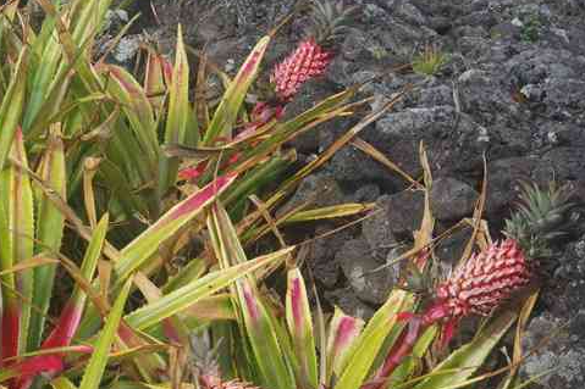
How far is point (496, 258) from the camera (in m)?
1.900
